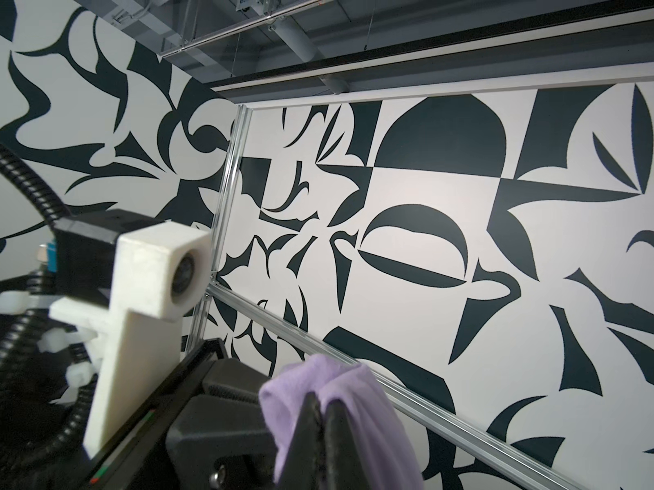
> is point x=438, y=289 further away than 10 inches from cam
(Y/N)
Y
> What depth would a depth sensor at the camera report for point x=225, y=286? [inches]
Estimated at 34 inches.
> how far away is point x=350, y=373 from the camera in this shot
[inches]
Depth: 4 inches.
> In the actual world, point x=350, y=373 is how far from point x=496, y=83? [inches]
Around 22 inches, point to point.
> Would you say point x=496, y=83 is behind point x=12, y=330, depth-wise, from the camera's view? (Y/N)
Y
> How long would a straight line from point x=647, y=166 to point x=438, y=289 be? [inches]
About 12 inches, straight-line.
